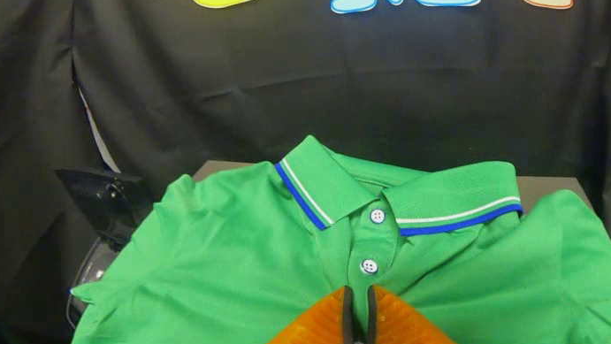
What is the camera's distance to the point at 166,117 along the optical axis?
81.6 cm

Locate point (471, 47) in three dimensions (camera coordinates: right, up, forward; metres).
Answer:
(0.380, 0.349, 0.548)

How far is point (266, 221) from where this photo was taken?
8.85 inches

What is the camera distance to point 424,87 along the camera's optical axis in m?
0.651

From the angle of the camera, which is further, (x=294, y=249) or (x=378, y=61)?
(x=378, y=61)

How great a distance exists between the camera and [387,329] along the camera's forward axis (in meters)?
0.099

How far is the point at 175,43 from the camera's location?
69.9 centimetres

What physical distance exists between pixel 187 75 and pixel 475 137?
2.748 ft

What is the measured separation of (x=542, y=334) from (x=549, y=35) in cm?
76.1

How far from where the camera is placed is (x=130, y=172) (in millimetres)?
921

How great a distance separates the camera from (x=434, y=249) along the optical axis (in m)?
0.159

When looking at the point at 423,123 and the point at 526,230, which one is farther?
the point at 423,123

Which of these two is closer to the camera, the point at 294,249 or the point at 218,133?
the point at 294,249

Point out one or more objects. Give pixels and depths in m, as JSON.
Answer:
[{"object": "black cloth wall", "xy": [358, 80], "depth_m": 0.689}]

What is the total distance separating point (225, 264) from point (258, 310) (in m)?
0.049

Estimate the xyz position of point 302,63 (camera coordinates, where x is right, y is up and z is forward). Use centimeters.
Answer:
(-1.7, 31.6, 69.4)

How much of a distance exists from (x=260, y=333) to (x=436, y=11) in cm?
73.3

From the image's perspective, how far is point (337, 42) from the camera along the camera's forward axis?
2.124 feet
